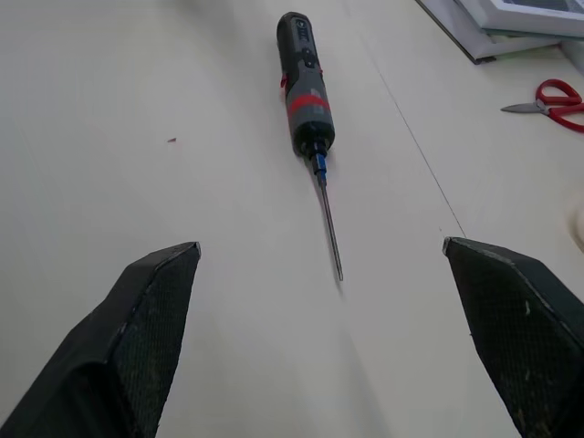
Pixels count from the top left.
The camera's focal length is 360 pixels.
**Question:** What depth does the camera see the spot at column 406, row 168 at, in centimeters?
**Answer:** 31.8 cm

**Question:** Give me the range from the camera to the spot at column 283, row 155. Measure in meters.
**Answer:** 0.278 m

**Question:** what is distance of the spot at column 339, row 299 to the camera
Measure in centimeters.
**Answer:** 23.0 cm

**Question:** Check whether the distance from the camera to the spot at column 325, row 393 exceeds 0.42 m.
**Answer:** no

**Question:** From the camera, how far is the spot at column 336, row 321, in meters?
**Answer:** 0.222 m

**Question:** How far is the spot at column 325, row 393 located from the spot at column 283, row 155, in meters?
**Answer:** 0.168 m

